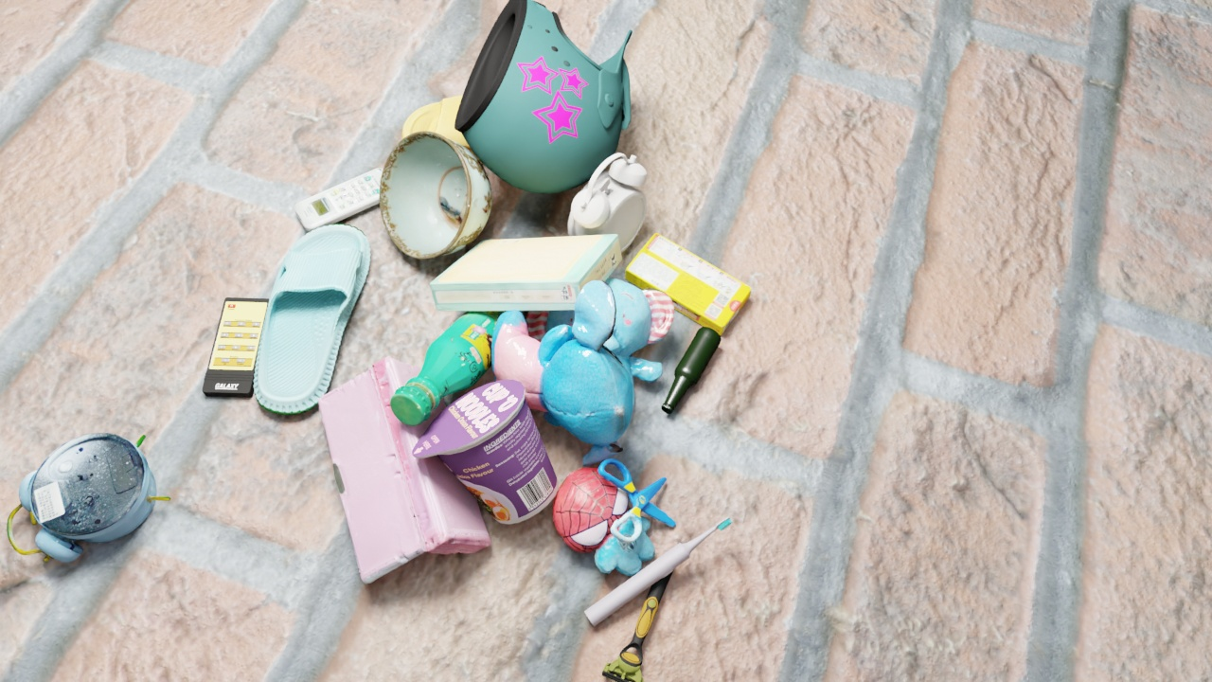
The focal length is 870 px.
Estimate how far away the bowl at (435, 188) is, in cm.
113.0
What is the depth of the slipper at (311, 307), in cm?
106.9
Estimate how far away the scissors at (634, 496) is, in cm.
95.9
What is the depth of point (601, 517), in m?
0.93
